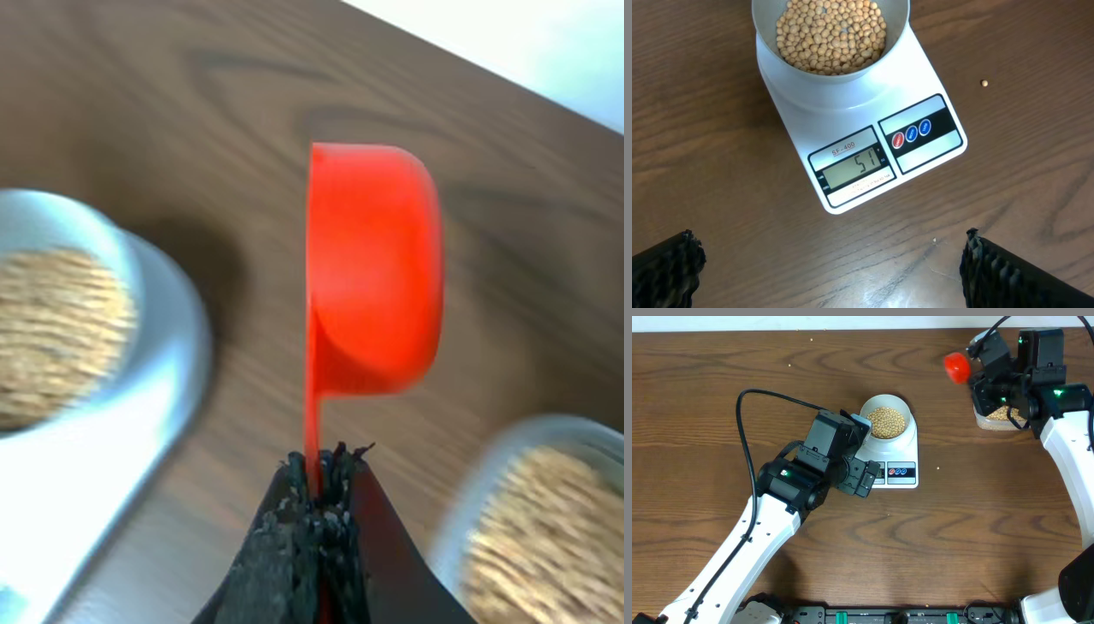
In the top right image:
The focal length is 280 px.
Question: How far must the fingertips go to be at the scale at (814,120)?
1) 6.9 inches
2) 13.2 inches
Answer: 1) 6.9 inches

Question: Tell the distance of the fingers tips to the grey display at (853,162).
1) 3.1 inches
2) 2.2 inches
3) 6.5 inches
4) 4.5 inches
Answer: 3) 6.5 inches

